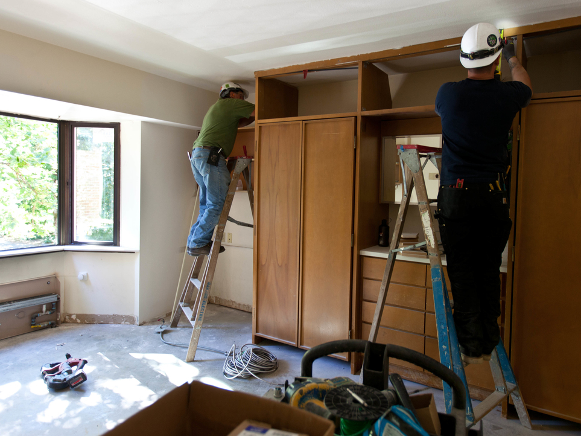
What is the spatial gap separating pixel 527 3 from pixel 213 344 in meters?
3.46

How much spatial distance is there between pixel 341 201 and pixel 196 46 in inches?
66.1

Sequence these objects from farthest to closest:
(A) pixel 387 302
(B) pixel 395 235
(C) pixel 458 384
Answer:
(A) pixel 387 302 > (B) pixel 395 235 > (C) pixel 458 384

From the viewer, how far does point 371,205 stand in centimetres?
313

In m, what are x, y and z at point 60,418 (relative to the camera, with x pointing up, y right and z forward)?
(-1.23, -1.40, 2.46)

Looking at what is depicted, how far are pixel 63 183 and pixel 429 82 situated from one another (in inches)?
147

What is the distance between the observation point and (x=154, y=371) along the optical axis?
304 cm

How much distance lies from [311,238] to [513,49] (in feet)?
6.30

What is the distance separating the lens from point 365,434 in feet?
2.47

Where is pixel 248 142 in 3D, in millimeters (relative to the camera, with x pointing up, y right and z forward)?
(847, -464, 4321)

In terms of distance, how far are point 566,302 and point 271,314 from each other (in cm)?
224

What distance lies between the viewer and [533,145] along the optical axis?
223 cm

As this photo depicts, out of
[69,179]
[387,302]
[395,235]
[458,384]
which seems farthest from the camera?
[69,179]

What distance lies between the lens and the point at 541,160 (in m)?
2.22

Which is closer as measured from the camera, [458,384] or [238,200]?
[458,384]

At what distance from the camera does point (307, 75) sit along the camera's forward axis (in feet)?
11.2

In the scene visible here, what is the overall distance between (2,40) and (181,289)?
276 cm

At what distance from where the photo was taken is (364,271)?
2.98 m

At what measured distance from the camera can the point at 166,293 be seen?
435 cm

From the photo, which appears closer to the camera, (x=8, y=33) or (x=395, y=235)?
(x=395, y=235)

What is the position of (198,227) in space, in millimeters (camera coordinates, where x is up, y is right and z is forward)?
(-82, -805, 3465)

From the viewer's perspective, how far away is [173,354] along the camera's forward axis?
3.35 meters
